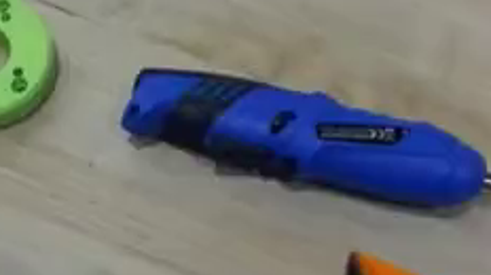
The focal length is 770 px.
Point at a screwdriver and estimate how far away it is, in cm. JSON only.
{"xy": [305, 132], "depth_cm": 42.7}
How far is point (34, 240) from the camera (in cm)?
45.3
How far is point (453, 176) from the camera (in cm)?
41.9
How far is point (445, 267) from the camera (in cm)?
44.6
